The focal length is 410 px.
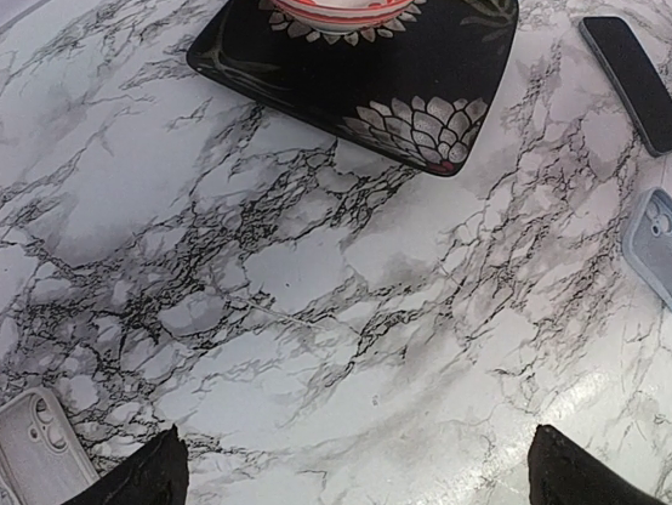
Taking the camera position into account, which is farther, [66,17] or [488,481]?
[66,17]

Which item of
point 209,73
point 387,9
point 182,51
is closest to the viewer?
point 387,9

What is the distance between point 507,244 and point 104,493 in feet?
0.804

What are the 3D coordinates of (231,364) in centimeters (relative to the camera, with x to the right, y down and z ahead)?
(-5.9, 6.3, 22.0)

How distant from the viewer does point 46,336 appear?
0.215 metres

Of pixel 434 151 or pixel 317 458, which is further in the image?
pixel 434 151

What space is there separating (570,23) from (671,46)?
16.0 cm

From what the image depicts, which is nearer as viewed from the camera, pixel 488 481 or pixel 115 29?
pixel 488 481

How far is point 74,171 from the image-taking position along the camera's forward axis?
0.238 metres

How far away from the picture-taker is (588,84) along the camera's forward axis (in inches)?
11.07

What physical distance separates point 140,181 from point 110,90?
8.3 centimetres

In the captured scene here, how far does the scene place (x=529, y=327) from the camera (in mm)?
235

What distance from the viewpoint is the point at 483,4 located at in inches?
10.57

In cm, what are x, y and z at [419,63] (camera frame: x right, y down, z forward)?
(5.7, -13.1, 25.9)

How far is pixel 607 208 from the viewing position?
25.7 centimetres

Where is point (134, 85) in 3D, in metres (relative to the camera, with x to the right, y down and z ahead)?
(-0.146, -0.119, 0.254)

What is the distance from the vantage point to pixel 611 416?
22.4 cm

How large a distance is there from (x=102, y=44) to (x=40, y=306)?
20.3 centimetres

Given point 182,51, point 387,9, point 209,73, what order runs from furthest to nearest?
point 182,51, point 209,73, point 387,9

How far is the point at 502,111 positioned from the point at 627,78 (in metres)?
0.151

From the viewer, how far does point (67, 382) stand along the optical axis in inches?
8.26

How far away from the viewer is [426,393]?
0.223 m

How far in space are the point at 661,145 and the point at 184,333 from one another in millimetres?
395
